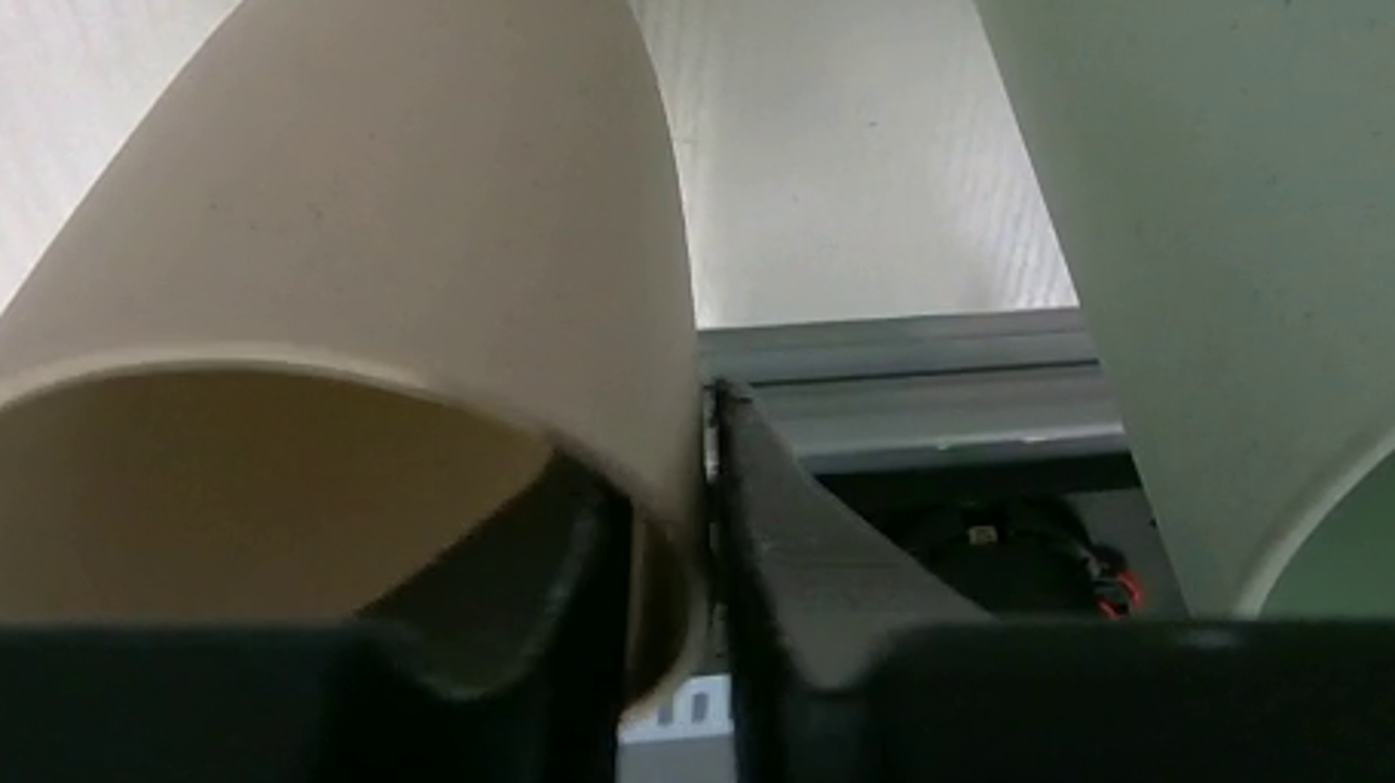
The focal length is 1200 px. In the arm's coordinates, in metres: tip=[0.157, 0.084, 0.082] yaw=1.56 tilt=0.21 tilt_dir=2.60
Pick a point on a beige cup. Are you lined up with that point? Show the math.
Beige cup: pixel (374, 273)
Spot straight below the gripper: (624, 74)
Gap right in the image ~ -0.027 m
Gap up in the image ~ 0.047 m (as if seen from straight overhead; perspective puts the point's pixel below the landing spot)
Image right, in the arm's axes = (cos(yaw), sin(yaw)) = (cos(1.56), sin(1.56)) = (0.011, 1.000)
Image up, in the arm's axes = (-sin(yaw), cos(yaw)) = (-1.000, 0.011)
Move = gap right * image right + gap up * image up = -0.027 * (0.011, 1.000) + 0.047 * (-1.000, 0.011) = (-0.047, -0.026) m
New position = tip + move = (0.157, 0.084) + (-0.047, -0.026) = (0.110, 0.058) m
Distance to move = sqrt((-0.047)**2 + (-0.026)**2) = 0.054 m
Lined up (within 0.02 m)? 0.054 >= 0.02, so no
